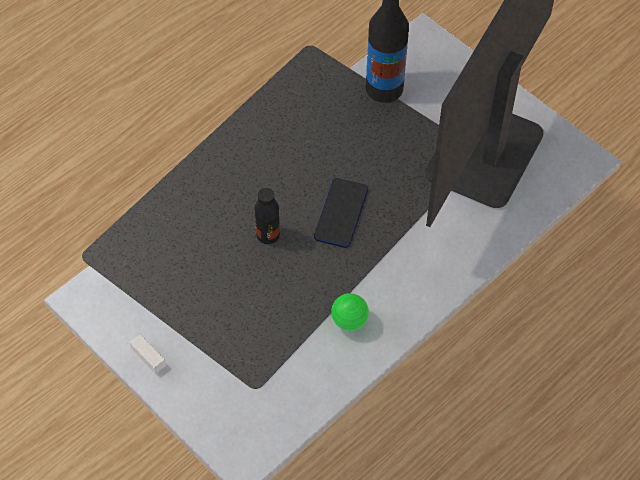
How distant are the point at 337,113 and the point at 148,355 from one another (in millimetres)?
643

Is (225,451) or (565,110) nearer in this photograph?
(225,451)

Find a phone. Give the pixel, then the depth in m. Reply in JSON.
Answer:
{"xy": [341, 213], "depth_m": 2.561}

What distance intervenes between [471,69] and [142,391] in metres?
0.791

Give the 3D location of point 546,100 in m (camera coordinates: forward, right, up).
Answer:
(3.592, 0.595, 0.367)

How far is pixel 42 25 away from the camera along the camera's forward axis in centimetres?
372.2

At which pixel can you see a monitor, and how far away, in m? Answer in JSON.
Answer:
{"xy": [491, 106], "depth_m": 2.481}

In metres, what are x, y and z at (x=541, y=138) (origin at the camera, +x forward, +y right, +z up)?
(2.657, 0.431, 0.197)

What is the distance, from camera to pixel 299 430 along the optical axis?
2.335 metres

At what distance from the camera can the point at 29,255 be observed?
332.6cm

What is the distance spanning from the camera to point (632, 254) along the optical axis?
10.948 ft

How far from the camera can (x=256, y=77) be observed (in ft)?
11.903

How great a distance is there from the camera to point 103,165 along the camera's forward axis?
11.390 ft

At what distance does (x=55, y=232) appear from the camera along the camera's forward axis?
3.362 meters

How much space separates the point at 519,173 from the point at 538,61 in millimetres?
1128

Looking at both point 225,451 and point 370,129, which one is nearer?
point 225,451

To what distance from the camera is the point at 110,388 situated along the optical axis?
3.135 metres

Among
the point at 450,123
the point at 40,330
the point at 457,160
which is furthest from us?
the point at 40,330

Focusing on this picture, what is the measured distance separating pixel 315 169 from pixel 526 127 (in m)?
0.423
